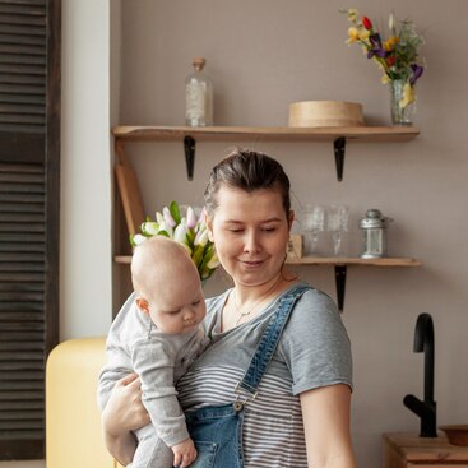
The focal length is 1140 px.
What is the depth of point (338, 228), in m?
3.814
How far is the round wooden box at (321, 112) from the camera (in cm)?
369.7
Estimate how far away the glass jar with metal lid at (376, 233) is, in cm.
377.7
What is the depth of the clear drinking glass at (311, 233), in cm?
379.9
